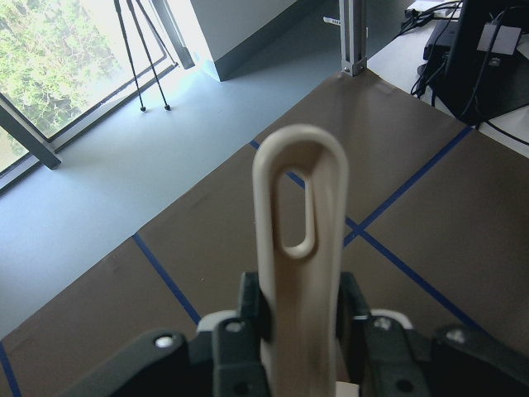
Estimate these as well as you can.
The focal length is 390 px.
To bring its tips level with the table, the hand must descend thirty-three centimetres.
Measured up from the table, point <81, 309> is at zero centimetres.
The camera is forty-eight centimetres above the table.
